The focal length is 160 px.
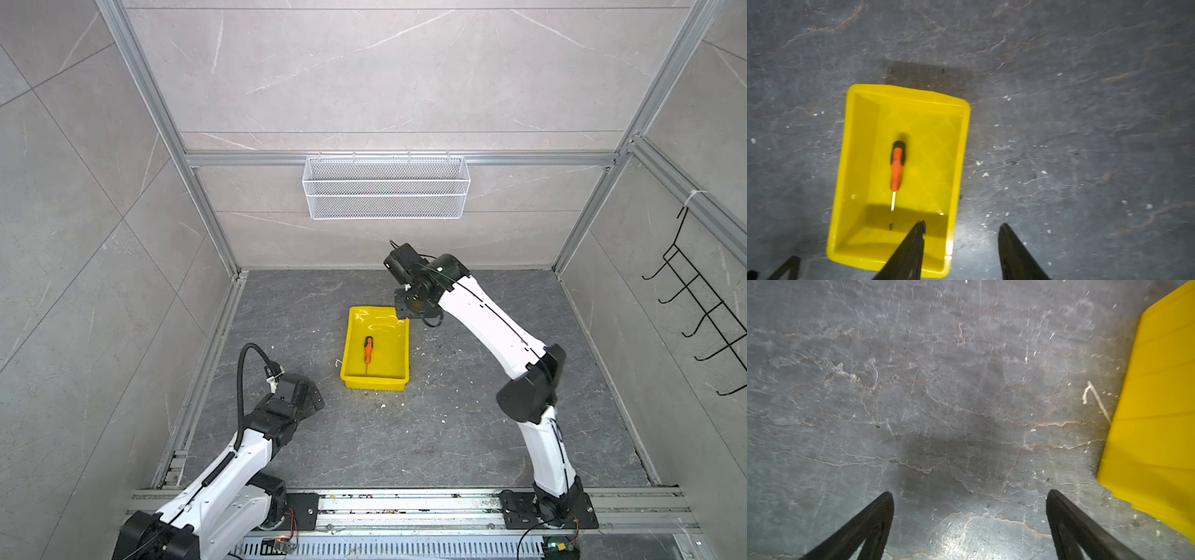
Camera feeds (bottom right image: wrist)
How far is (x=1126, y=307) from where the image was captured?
0.665 ft

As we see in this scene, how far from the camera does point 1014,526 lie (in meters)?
0.138

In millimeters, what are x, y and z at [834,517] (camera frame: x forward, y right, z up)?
(118, -103, -71)

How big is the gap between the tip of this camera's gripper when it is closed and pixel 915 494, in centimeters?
5.8

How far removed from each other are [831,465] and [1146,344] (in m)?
0.329

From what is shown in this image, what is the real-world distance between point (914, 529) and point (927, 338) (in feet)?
0.517

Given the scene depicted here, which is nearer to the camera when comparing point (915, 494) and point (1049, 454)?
point (915, 494)

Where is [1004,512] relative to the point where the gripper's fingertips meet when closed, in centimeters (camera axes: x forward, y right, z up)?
(4.4, 3.0, -2.8)

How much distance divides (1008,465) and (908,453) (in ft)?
0.294

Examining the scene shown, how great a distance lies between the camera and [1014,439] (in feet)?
0.494

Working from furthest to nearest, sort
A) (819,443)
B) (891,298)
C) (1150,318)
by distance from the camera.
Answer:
1. (1150,318)
2. (891,298)
3. (819,443)

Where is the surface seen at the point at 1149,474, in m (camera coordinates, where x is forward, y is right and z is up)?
(0.118, 0.136, -0.041)

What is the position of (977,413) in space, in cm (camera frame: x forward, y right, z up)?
(14.9, 0.6, 0.2)

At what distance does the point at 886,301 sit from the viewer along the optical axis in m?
0.151

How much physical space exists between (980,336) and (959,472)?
0.127 meters

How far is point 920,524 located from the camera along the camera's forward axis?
4.99 inches

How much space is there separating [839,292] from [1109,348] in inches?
11.49

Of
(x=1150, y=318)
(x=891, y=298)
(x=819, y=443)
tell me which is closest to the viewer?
(x=819, y=443)

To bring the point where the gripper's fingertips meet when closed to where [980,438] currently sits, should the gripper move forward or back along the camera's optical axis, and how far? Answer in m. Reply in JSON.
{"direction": "forward", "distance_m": 0.052}

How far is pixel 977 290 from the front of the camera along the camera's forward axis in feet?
0.558

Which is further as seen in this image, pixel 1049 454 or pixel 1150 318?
pixel 1150 318

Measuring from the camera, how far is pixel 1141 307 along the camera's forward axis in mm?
207

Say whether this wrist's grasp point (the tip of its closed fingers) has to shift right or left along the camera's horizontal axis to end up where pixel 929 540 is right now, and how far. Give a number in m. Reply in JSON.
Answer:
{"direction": "left", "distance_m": 0.032}

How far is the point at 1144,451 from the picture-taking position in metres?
0.128

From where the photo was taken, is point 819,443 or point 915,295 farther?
point 915,295

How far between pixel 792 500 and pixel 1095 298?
1.173 feet

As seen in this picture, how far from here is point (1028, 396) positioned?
0.524 feet
